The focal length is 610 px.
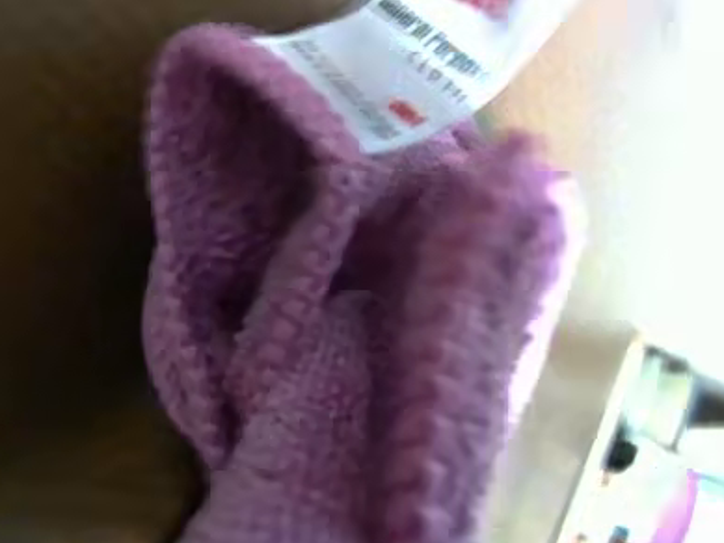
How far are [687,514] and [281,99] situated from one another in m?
1.940

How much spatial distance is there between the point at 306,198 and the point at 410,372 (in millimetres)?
25

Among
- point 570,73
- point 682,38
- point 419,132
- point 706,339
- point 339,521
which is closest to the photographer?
point 339,521

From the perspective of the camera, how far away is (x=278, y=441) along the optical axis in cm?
6.3

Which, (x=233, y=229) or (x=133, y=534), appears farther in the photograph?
(x=133, y=534)

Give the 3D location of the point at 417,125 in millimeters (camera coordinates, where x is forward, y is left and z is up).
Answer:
(88, -8, 21)

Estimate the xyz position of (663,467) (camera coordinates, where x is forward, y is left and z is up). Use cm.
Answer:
(134.7, -61.6, -40.7)

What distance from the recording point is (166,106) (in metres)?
0.071

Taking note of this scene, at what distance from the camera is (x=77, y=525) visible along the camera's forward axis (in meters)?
0.088

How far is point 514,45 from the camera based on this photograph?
11.0cm

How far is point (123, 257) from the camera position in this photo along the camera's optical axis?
80 millimetres

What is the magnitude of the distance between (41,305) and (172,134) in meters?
0.027

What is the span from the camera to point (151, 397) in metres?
0.094

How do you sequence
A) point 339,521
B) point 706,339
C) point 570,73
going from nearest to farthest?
point 339,521 → point 570,73 → point 706,339

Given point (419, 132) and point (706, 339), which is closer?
point (419, 132)

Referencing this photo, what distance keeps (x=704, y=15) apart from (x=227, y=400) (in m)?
0.581

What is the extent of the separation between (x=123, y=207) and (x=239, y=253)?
0.017 m

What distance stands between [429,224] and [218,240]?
2.7cm

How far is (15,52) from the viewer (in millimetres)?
59

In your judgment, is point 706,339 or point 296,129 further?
point 706,339

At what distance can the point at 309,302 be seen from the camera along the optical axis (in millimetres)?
71

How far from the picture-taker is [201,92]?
7.3cm

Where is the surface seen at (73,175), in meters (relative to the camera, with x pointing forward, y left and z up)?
(0.070, 0.035, 0.012)
